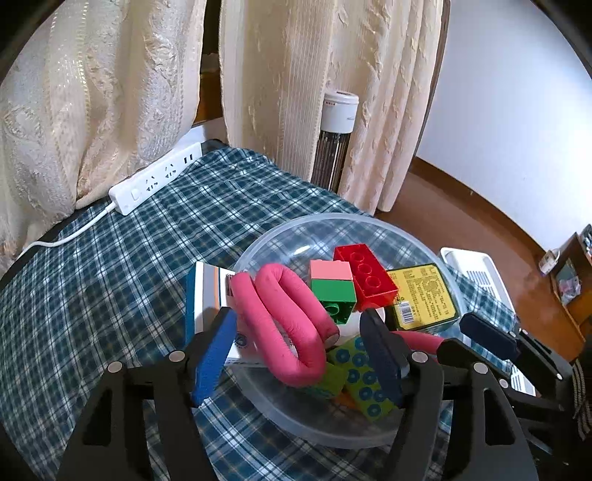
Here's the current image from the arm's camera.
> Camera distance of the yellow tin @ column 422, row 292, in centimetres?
18.2
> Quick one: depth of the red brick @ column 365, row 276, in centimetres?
17.7
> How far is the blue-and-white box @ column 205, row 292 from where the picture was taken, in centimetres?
13.0
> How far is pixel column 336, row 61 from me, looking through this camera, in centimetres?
53.6
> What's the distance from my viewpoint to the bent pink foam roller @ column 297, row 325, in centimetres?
11.9
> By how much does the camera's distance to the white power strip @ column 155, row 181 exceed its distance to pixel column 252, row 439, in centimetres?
18.0
